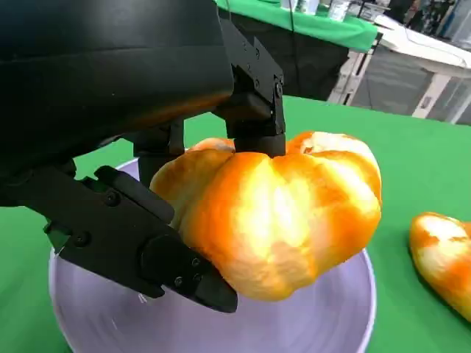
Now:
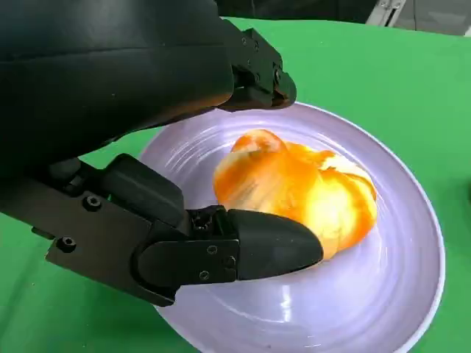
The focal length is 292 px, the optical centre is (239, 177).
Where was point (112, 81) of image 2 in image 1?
on the gripper
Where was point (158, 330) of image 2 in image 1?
out of view
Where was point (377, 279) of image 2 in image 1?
[314, 318]
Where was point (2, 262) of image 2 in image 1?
out of view
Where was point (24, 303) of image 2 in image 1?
out of view
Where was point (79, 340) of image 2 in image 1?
out of view
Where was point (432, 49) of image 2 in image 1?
[373, 121]
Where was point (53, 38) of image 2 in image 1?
on the gripper
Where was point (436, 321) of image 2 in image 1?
out of view
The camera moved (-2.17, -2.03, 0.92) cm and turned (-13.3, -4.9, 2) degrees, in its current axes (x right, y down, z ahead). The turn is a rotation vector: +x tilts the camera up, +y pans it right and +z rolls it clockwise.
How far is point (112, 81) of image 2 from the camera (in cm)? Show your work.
In image 1: it moves with the camera, so can't triangulate
Depth ~ 6.0 cm
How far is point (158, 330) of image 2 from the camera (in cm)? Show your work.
In image 1: out of view, so can't triangulate
Depth ~ 14.8 cm
